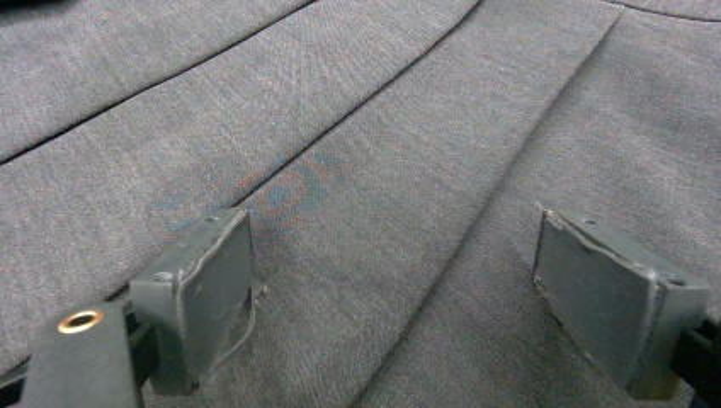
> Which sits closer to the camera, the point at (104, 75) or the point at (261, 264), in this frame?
the point at (261, 264)
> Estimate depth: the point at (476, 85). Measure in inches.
5.4 in
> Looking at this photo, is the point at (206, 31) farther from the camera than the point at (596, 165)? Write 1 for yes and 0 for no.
1
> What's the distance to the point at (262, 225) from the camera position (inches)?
4.3 in
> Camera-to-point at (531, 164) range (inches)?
4.7 in
